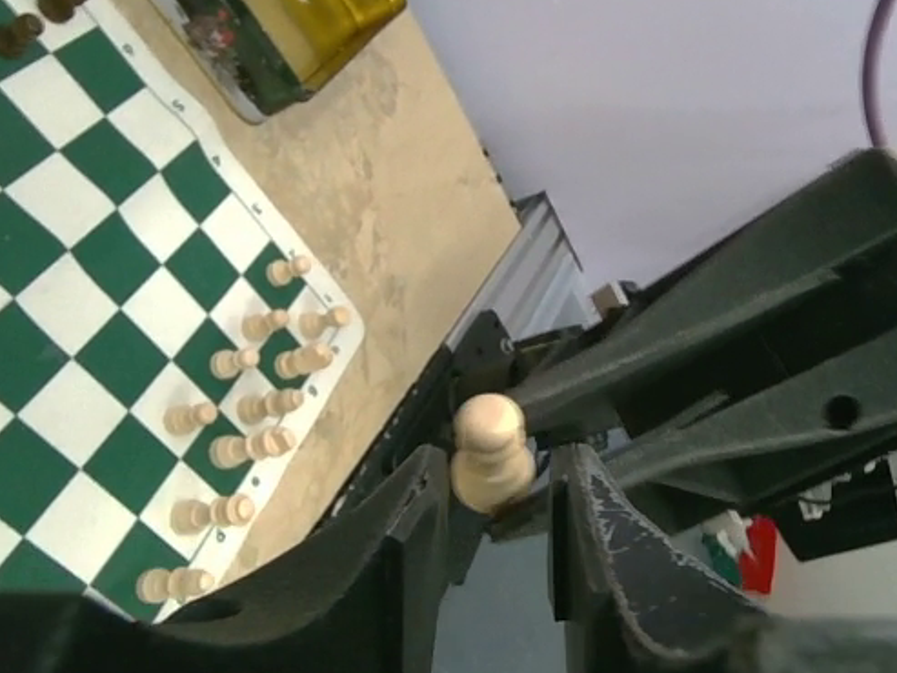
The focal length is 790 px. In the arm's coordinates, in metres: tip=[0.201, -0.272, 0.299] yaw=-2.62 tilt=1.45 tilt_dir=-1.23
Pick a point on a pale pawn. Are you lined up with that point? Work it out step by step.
Pale pawn: pixel (492, 459)
Spot straight below the gripper: (502, 463)
Gap right in the image ≈ -0.001 m
Gap up in the image ≈ 0.000 m
Image right, in the arm's axes = (cos(yaw), sin(yaw)) = (cos(-2.62), sin(-2.62)) = (-0.867, -0.498)
Image up, in the arm's axes = (-sin(yaw), cos(yaw)) = (0.498, -0.867)
Move = gap right · image right + gap up · image up = -0.001 · (-0.867, -0.498) + 0.000 · (0.498, -0.867) = (0.001, 0.000) m
New position = tip + move = (0.201, -0.272) + (0.001, 0.000) = (0.202, -0.272) m
Length of the move = √(0.001² + 0.000²) = 0.001 m
Lined up (within 0.02 m)? 0.001 < 0.02, so yes
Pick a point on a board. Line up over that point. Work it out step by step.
Board: pixel (26, 239)
Spot straight below the gripper: (502, 463)
Gap right in the image ≈ -0.004 m
Gap up in the image ≈ 0.162 m
Image right, in the arm's axes = (cos(yaw), sin(yaw)) = (cos(-2.62), sin(-2.62)) = (-0.867, -0.498)
Image up, in the arm's axes = (-sin(yaw), cos(yaw)) = (0.498, -0.867)
Move = gap right · image right + gap up · image up = -0.004 · (-0.867, -0.498) + 0.162 · (0.498, -0.867) = (0.084, -0.138) m
New position = tip + move = (0.201, -0.272) + (0.084, -0.138) = (0.285, -0.410) m
Length of the move = √(0.084² + (-0.138)²) = 0.162 m
Lined up before moving (within 0.02 m)? 0.162 ≥ 0.02, so no
